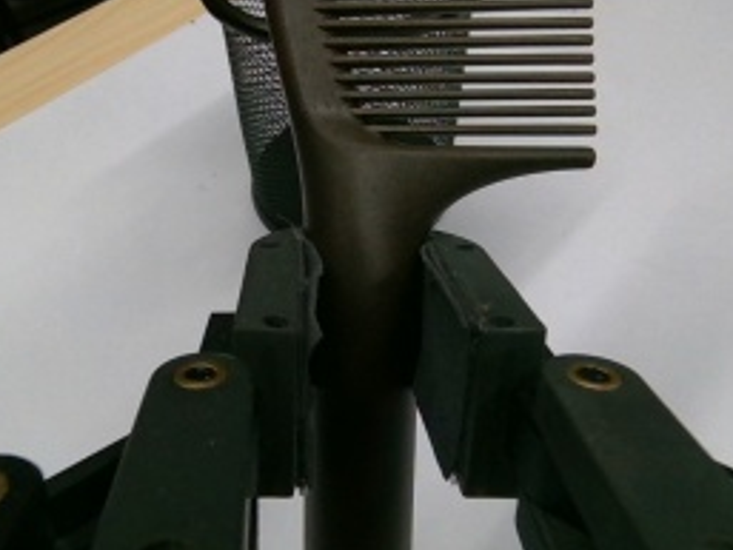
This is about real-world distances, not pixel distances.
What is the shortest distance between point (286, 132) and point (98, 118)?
0.15 m

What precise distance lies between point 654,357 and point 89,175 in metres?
0.24

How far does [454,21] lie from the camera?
100mm

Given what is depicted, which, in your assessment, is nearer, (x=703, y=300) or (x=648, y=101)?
(x=703, y=300)

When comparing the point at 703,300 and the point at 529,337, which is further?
the point at 703,300

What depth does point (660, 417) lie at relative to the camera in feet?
0.22

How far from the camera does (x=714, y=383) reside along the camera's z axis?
0.689 ft

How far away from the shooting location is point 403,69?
0.10m

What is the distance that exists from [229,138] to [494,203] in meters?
0.12

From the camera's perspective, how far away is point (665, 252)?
24.3cm

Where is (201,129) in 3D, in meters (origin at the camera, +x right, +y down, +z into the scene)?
(-0.079, -0.069, 0.288)

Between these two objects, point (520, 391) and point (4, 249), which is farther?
point (4, 249)

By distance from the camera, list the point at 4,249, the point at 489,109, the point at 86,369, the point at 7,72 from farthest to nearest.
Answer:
the point at 7,72
the point at 4,249
the point at 86,369
the point at 489,109

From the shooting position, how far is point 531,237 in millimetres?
247

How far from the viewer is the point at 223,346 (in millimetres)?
86

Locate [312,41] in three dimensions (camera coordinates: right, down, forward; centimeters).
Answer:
(-0.9, -3.8, 10.0)

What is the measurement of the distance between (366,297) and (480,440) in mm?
29

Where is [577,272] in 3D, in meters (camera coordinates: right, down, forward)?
(0.078, -0.001, 0.237)

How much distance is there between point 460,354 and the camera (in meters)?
0.08

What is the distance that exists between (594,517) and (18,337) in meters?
0.22

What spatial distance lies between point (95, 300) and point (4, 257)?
0.05 metres

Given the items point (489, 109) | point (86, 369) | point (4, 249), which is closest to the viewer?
point (489, 109)

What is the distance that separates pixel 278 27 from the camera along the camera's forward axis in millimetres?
101
